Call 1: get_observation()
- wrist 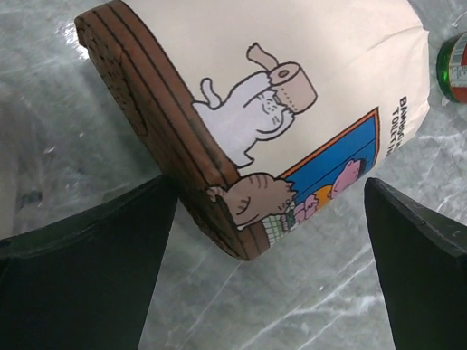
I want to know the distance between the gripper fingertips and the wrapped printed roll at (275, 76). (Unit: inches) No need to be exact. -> 2
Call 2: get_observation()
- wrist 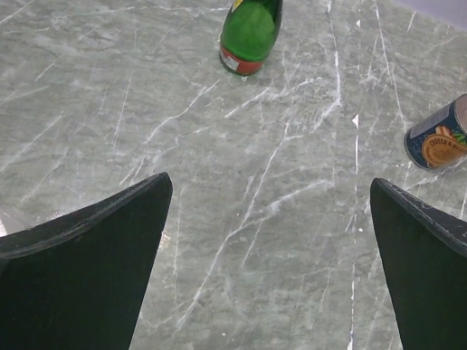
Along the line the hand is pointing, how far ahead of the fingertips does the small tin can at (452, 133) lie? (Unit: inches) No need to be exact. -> 9
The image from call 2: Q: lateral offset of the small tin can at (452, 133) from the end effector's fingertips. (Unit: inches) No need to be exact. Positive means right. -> 9
